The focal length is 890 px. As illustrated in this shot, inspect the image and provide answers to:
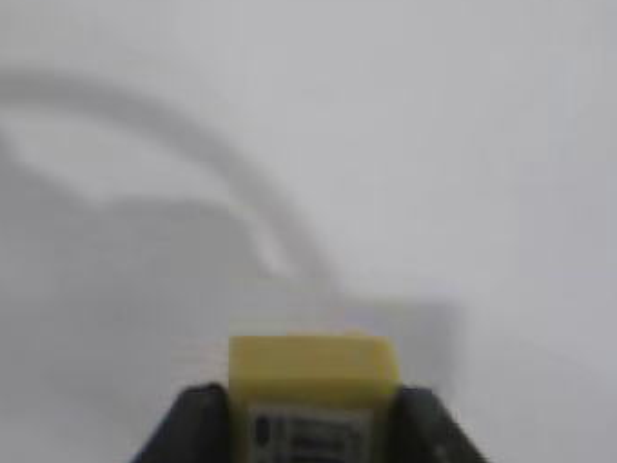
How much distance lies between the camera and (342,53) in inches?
5.21

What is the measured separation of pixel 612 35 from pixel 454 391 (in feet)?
0.21

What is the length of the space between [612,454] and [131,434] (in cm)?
8.4

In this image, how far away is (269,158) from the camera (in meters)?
0.14

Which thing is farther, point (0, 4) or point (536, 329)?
point (536, 329)

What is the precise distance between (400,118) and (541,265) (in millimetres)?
35

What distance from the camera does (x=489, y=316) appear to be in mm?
150

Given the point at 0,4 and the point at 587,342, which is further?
the point at 587,342

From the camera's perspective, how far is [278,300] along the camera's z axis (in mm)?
145

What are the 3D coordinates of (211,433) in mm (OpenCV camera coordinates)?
(-11, 23, 103)

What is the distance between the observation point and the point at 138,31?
128 mm

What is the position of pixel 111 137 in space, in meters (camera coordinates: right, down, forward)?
(-0.030, -0.014, 0.133)

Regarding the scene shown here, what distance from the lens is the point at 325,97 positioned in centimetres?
13.4

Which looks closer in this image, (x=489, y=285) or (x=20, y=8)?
(x=20, y=8)

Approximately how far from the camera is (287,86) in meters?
0.13

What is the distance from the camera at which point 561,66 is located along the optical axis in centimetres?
13.6

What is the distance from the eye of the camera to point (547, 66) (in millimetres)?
136

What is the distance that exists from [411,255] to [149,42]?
2.08 inches

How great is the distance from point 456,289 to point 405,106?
3.2 cm

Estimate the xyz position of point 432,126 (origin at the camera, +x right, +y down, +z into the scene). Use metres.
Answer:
(0.019, -0.016, 0.138)

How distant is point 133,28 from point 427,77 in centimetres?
4.4
